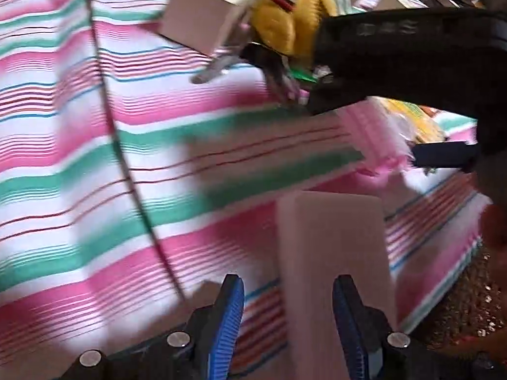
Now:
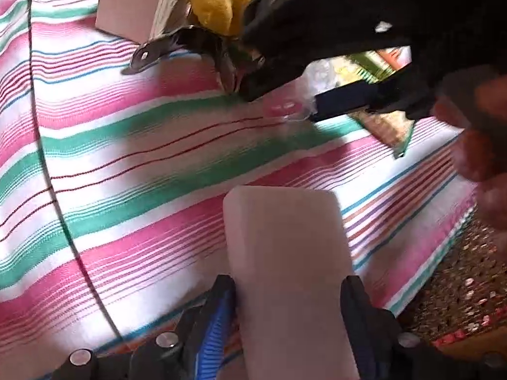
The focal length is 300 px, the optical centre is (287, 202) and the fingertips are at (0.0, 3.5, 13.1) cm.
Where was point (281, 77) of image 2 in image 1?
[348, 97]
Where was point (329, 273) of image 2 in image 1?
[368, 273]
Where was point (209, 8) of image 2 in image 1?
[272, 27]
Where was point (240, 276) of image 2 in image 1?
[288, 273]
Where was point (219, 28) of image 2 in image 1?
[280, 47]
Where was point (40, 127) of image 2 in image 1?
[115, 121]
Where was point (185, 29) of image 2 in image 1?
[250, 45]
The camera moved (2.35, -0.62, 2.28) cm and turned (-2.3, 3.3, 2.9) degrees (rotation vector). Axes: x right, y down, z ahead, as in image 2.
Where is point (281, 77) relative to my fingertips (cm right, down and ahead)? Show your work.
Match in image 1: (348, 97)
Lens distortion: too large to triangulate
Estimated depth ≈ 15.0 cm
Right of the camera ≈ -0.3 cm
Down from the camera ≈ -6.7 cm
Offset = (right, down, depth) − fingertips = (-0.3, -6.7, 15.0) − (0.0, 3.5, 13.1) = (-0.3, -10.2, 1.9) cm
Is that point where the fingertips would close? no
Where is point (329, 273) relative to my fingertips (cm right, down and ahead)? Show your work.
Match in image 1: (368, 273)
Lens distortion: too large to triangulate
Estimated depth ≈ 14.1 cm
Right of the camera = (x − centre x) × depth ÷ focal length = (329 − 287) × 14.1 ÷ 300 = 2.0 cm
Down from the camera = (y − centre y) × depth ÷ focal length = (273 − 202) × 14.1 ÷ 300 = 3.3 cm
Offset = (right, down, depth) − fingertips = (2.0, 3.3, 14.1) − (0.0, 3.5, 13.1) = (2.0, -0.2, 1.0) cm
Is that point where the fingertips would close? maybe
